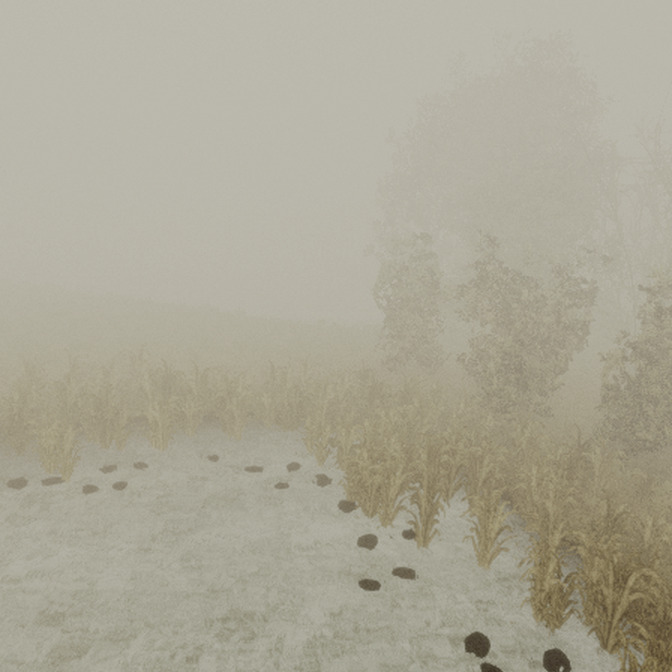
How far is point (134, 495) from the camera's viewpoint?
1116 cm

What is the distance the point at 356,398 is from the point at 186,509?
21.1 feet

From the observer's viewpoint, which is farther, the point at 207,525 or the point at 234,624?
the point at 207,525

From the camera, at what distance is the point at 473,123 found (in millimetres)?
27134

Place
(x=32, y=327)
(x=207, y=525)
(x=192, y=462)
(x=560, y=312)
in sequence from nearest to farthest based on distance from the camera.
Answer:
1. (x=207, y=525)
2. (x=192, y=462)
3. (x=560, y=312)
4. (x=32, y=327)

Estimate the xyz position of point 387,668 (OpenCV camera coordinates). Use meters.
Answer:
(0.81, 5.16, 7.25)

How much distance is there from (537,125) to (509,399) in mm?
18692

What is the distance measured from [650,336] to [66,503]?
1540 centimetres

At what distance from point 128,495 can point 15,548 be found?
7.56 ft

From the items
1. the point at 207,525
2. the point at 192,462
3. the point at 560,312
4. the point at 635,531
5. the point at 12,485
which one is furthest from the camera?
the point at 560,312

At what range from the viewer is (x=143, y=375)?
15.7m

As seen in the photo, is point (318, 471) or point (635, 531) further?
point (318, 471)

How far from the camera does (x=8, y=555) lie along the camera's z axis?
908cm

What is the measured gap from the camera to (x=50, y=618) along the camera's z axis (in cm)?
781

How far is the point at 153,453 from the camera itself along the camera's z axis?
13046 mm

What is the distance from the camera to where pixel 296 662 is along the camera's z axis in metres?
7.29

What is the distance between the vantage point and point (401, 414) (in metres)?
14.7

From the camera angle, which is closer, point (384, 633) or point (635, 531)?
point (384, 633)

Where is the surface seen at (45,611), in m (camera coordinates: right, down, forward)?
(-4.73, 4.51, 7.94)

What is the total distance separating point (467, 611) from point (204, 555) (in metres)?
5.09

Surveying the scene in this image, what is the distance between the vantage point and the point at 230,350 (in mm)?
21238

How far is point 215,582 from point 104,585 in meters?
1.89
